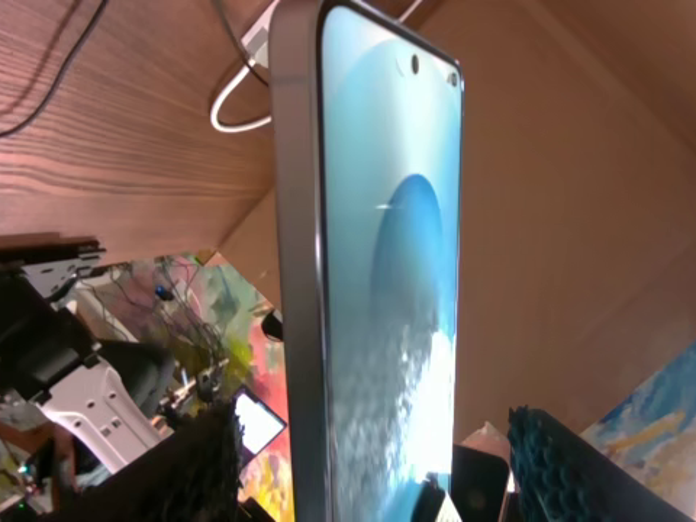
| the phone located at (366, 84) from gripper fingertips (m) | 0.07 |
